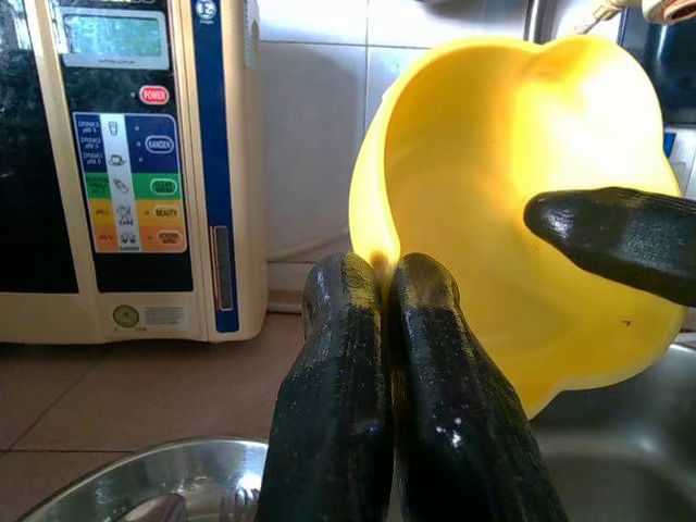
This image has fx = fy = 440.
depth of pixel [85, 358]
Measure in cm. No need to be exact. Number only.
36
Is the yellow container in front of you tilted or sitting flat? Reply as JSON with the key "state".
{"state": "tilted"}
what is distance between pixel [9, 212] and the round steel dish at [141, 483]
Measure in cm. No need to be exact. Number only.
22
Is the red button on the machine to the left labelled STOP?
No, the red button is labelled POWER.
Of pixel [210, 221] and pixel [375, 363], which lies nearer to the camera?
pixel [375, 363]
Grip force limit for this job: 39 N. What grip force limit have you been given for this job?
The grip force limit for this job is 39 N.
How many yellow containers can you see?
Just one.
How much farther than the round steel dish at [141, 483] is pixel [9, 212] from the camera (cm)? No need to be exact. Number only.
9
